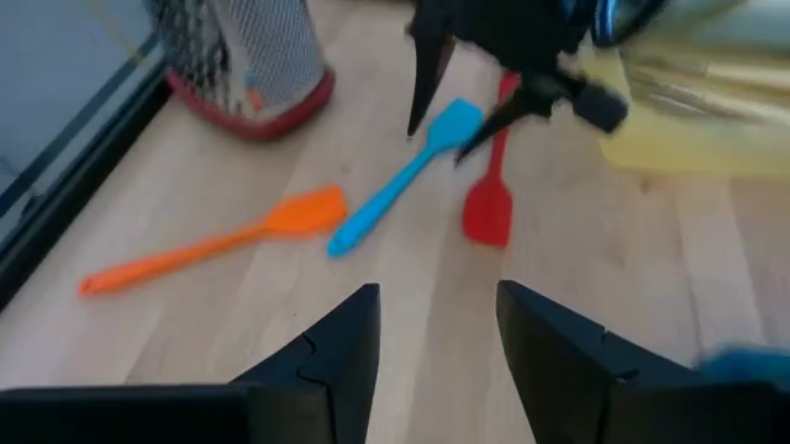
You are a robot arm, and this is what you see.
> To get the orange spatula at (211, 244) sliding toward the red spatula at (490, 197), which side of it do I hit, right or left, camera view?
left
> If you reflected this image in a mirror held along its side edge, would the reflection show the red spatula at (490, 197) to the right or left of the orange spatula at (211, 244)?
left
